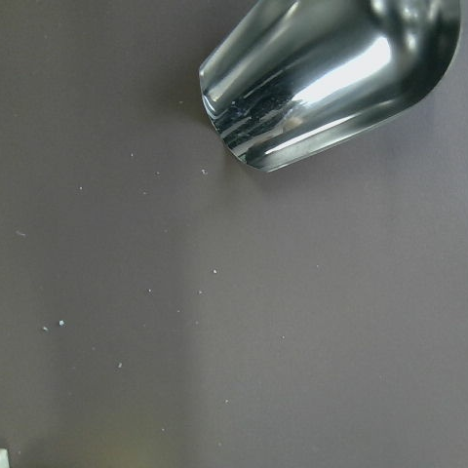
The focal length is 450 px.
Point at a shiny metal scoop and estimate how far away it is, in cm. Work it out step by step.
Pixel: (309, 73)
Edge pixels: (201, 85), (434, 85)
Size in pixels = 434 - 201 = 233 px
Real size ≈ 12.8 cm
Depth = focal length * real size / size in pixels = 450 * 12.8 / 233 = 24.7 cm
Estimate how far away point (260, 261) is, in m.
0.29
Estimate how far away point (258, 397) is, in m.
0.30
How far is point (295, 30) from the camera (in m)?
0.24
